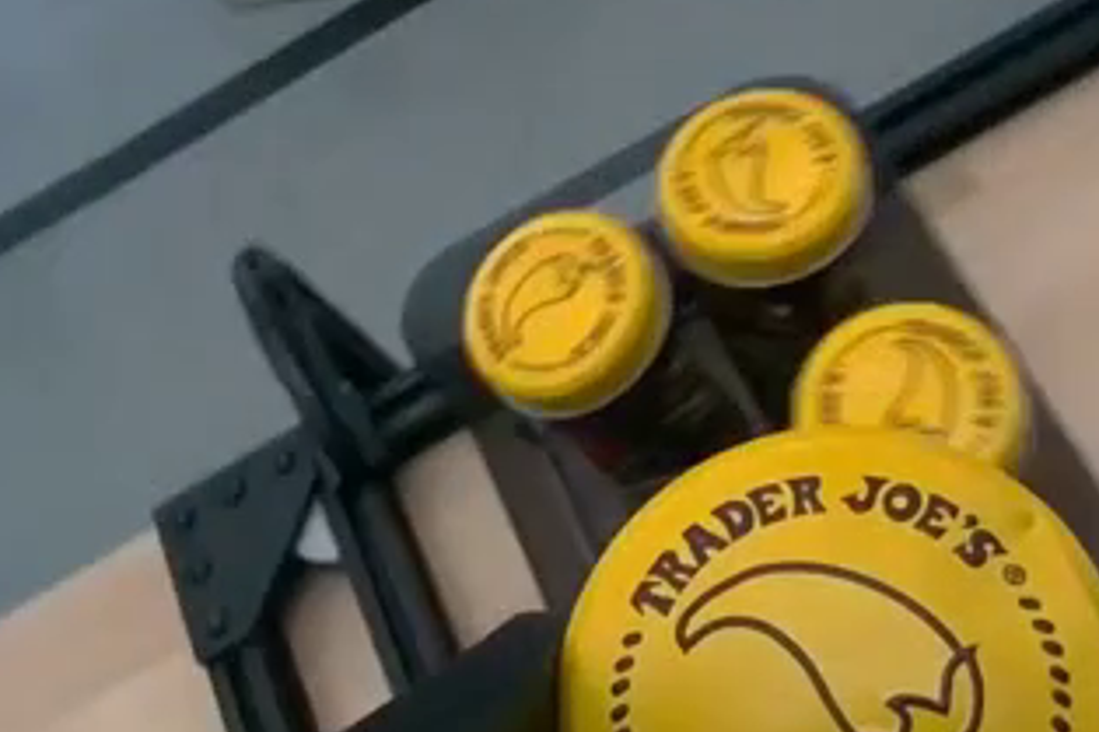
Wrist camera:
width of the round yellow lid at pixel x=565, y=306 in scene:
4.9cm.
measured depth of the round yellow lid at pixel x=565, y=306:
26.2cm.
